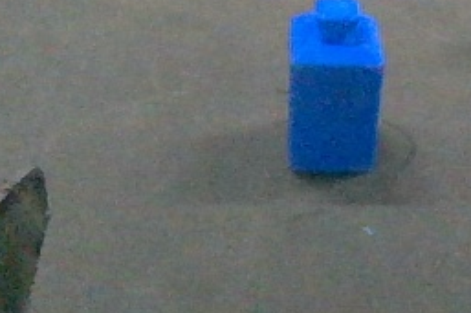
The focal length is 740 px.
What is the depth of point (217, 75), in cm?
47.8
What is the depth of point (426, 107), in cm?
45.1
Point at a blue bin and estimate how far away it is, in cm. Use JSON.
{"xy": [338, 53], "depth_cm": 36.8}
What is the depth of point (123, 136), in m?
0.42
